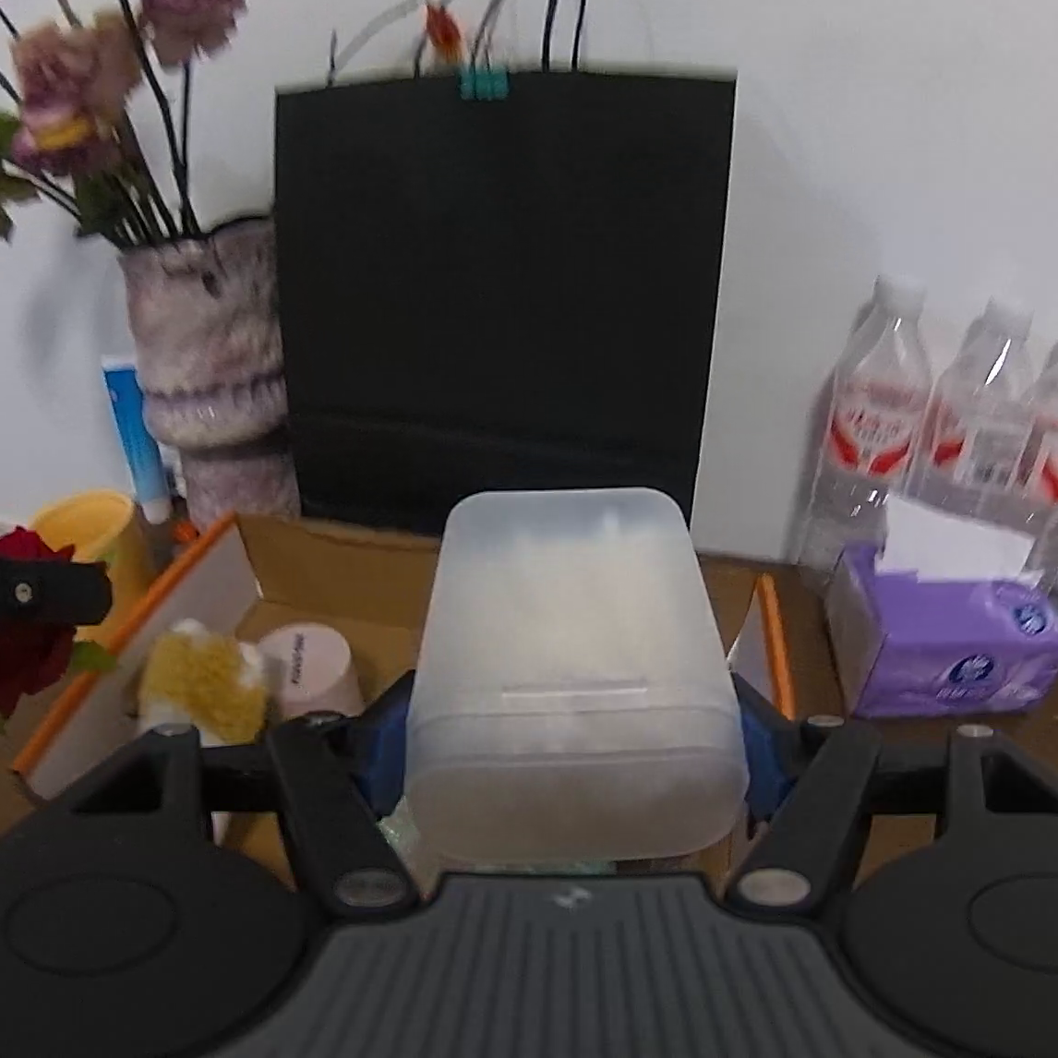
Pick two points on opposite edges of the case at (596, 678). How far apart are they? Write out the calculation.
True size ≈ 5.5 cm
Edge pixels: (413, 685), (730, 674)
Size in pixels = √((730 - 413)² + (685 - 674)²) = 317 px
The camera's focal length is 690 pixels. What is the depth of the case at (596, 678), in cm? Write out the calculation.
Distance from the camera = focal length · true size / size in pixels = 690 · 5.5 / 317 = 12.0 cm
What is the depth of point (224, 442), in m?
0.432
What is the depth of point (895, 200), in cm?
36.6
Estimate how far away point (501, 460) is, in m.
0.383
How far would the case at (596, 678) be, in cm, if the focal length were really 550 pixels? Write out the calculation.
Distance from the camera = focal length · true size / size in pixels = 550 · 5.5 / 317 = 9.5 cm
